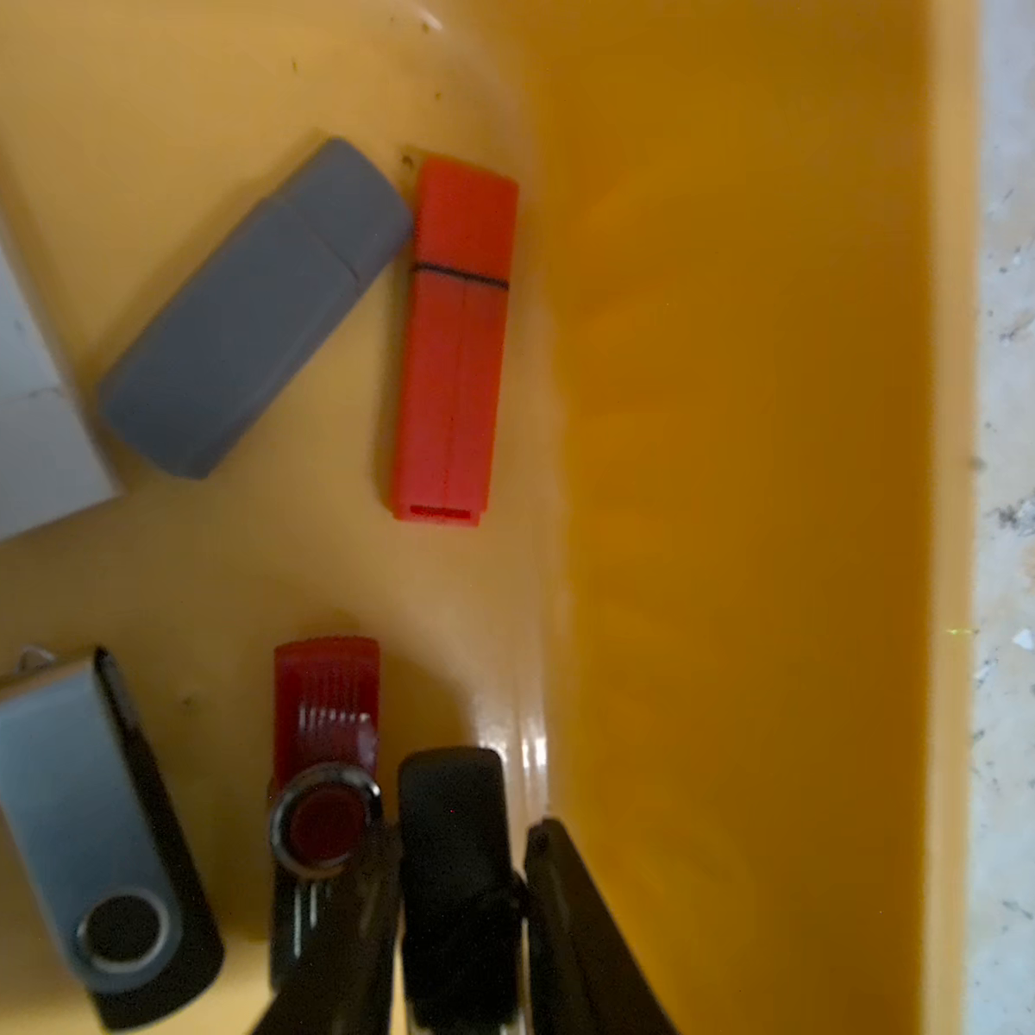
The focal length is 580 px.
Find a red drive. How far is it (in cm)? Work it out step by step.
Location: (466, 199)
Edge pixels: (406, 337), (502, 345)
Size in pixels = √((502 - 406)² + (345 - 337)²) = 96 px
Real size ≈ 1.6 cm
Distance from the camera = focal length × real size / size in pixels = 580 × 1.6 / 96 = 9.7 cm
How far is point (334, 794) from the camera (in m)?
0.093
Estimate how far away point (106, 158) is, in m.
0.087
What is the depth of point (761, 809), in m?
0.073
